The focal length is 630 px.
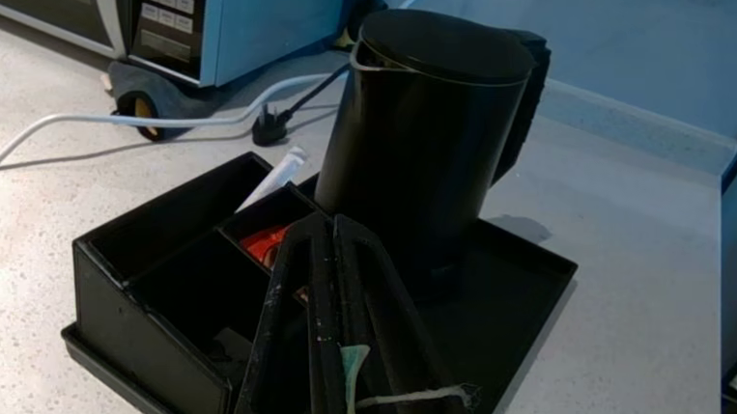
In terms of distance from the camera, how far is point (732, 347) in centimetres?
94.5

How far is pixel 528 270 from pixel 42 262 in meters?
0.405

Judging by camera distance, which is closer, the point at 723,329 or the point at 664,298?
the point at 664,298

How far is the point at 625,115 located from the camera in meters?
0.873

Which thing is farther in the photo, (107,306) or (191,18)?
(191,18)

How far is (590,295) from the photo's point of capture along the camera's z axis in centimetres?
57.4

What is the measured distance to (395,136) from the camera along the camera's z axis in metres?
0.428

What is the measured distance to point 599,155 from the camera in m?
0.828

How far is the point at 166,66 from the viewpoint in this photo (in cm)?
67.3

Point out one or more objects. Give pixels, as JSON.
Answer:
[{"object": "white cable", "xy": [118, 119]}]

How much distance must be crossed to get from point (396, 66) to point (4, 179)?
35.4cm

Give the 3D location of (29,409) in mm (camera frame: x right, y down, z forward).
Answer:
(-198, 118, 334)

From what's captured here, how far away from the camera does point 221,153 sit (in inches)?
24.78

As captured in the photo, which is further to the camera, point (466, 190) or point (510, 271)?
point (510, 271)

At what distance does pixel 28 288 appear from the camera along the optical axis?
412 millimetres

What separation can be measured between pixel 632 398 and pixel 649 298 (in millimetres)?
140

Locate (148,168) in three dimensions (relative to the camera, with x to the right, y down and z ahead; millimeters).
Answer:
(-207, -37, 575)

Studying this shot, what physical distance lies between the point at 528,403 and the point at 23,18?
0.696 metres
